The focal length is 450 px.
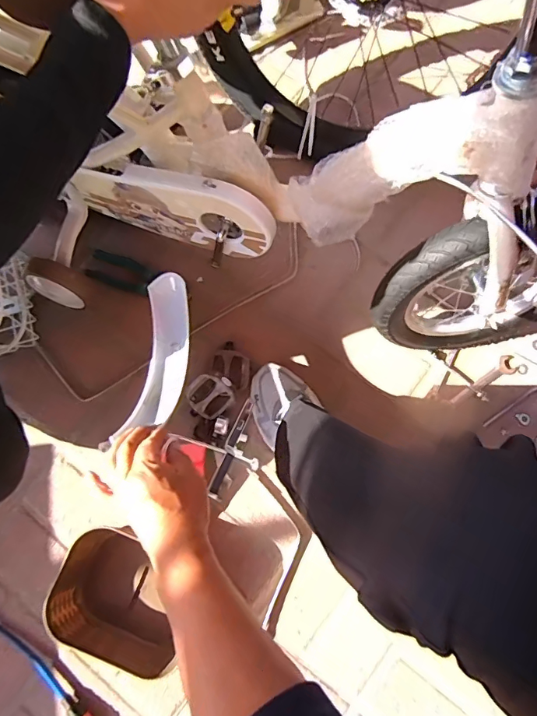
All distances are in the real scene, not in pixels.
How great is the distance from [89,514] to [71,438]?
127 mm

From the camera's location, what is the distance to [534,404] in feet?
2.43

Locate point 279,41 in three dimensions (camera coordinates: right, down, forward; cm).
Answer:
(2.3, -63.0, 90.2)

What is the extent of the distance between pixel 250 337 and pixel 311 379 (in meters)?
0.13

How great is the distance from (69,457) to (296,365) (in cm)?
39.8

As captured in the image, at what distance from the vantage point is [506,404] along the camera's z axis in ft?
2.42

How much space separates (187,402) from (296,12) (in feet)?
2.58

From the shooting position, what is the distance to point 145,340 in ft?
2.54

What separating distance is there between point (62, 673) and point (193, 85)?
80.3 cm

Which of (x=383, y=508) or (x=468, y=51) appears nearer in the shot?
(x=383, y=508)

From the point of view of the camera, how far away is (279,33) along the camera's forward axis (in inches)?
33.70

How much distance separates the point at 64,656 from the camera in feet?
2.16

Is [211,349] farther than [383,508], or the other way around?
[211,349]

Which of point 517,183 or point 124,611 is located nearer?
point 517,183

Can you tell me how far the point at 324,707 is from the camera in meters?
0.33

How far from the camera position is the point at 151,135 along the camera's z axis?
1.723 feet

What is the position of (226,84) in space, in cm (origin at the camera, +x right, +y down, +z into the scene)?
(-6.8, -44.8, 74.0)

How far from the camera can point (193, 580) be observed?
38.3 centimetres

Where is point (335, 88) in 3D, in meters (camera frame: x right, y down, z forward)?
(0.132, -0.528, 0.883)

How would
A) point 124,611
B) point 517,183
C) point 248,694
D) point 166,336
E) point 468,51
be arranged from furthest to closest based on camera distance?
point 468,51 > point 124,611 > point 166,336 > point 517,183 > point 248,694

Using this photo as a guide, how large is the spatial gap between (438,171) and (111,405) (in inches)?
23.04

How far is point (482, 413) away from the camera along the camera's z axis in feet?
2.38

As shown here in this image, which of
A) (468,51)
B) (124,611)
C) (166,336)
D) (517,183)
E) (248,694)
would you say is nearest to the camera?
(248,694)
